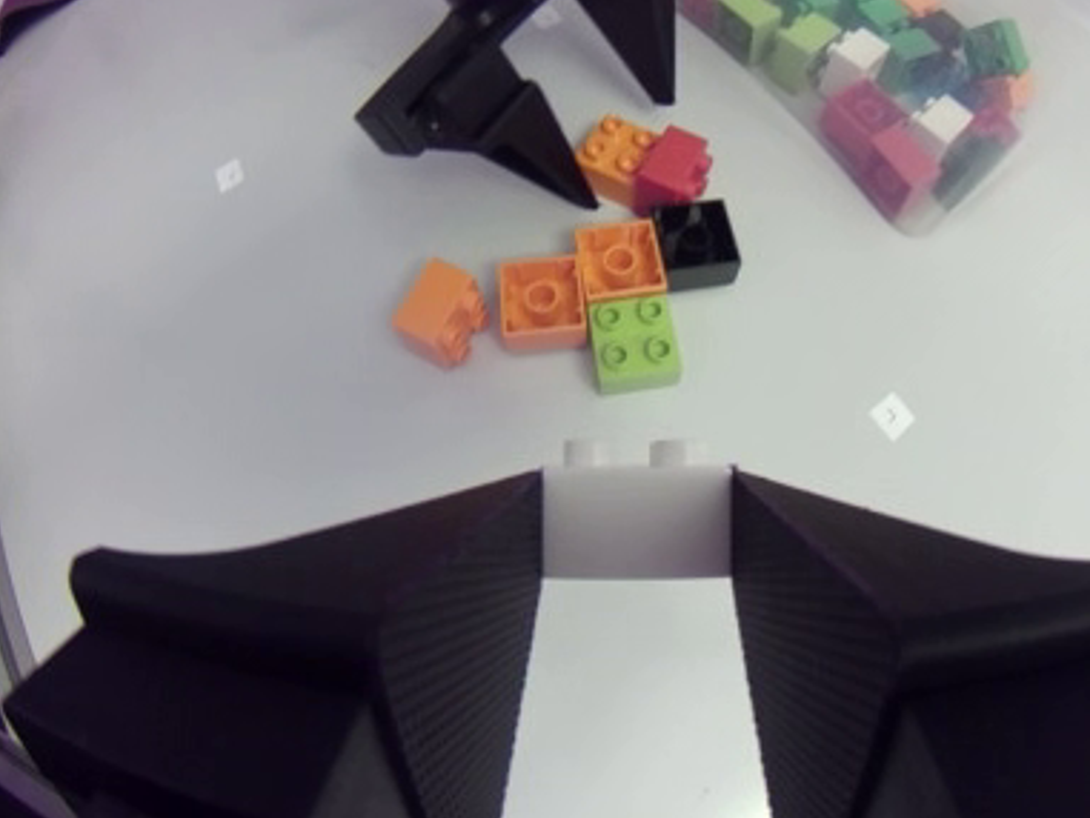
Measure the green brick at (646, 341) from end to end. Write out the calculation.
Physical span: about 3.2 cm
Endpoints: (592, 350), (677, 337)
Apparent span = sqrt((677 - 592)^2 + (350 - 337)^2) = 86 px
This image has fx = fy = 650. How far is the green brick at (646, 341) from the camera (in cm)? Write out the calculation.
Distance from the camera = focal length * physical span / apparent span = 650 * 3.2 / 86 = 24.2 cm
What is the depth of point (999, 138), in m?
0.206
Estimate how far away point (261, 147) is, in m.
0.300
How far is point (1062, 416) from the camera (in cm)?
26.0
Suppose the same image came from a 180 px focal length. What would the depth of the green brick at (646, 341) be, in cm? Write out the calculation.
Distance from the camera = focal length * physical span / apparent span = 180 * 3.2 / 86 = 6.7 cm
